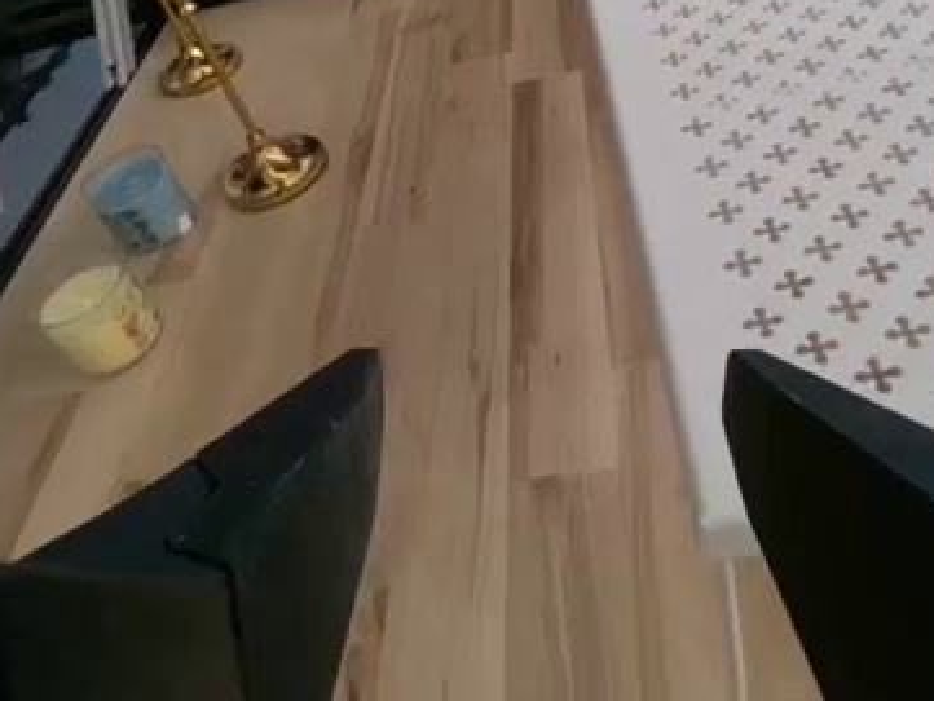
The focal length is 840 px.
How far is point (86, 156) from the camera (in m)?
0.604
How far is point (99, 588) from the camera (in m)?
0.042
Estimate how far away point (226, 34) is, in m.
0.698
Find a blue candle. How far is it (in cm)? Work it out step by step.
Location: (138, 195)
Edges: (104, 224), (175, 178)
Size in the image = sqrt((175 - 104)^2 + (224 - 178)^2) = 85 px
Actual size: about 4.8 cm
Depth = focal length * actual size / size in the image = 840 * 4.8 / 85 = 47.4 cm
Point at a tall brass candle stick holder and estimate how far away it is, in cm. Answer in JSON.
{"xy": [280, 166], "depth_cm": 50.7}
